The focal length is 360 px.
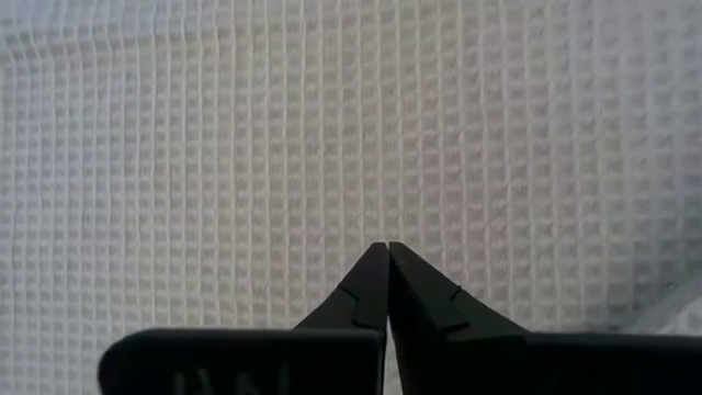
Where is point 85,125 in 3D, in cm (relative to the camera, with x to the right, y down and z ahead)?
(-11.9, -3.3, 15.5)

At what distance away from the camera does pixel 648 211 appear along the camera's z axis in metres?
0.113

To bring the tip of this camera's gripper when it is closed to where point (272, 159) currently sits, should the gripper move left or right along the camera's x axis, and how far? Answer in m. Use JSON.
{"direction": "left", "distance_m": 0.042}

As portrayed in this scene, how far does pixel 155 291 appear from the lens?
0.484ft

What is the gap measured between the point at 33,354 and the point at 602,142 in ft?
0.809

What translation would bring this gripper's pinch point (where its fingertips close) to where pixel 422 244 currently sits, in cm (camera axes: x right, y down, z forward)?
(1.4, -0.4, 1.7)

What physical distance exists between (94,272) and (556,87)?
19.7 cm

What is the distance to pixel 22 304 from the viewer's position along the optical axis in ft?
0.523

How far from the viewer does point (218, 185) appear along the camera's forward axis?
0.142m

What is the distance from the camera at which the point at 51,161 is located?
0.517 ft

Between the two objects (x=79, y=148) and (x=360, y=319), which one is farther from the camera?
(x=79, y=148)

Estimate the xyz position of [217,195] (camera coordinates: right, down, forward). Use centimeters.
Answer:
(-5.5, -0.2, 14.2)

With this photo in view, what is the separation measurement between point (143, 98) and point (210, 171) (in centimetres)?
4.5

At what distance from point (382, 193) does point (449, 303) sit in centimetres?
6.6

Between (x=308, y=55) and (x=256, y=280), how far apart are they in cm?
8.9

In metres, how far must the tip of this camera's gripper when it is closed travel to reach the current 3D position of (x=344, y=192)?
0.034

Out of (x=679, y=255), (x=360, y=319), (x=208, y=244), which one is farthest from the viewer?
(x=208, y=244)

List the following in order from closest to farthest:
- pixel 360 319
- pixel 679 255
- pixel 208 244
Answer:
pixel 360 319 < pixel 679 255 < pixel 208 244

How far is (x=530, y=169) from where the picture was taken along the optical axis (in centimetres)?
11.9

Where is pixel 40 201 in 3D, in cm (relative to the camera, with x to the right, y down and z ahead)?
(-14.2, 0.0, 15.8)

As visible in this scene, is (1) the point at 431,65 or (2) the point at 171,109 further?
(2) the point at 171,109

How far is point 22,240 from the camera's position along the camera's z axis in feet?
0.525

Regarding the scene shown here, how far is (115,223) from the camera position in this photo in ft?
0.497

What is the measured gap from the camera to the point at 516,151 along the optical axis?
0.120 meters

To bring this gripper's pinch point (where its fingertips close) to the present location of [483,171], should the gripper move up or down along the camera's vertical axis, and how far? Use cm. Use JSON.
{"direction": "up", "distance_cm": 2.9}

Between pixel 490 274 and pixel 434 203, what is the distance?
0.102ft
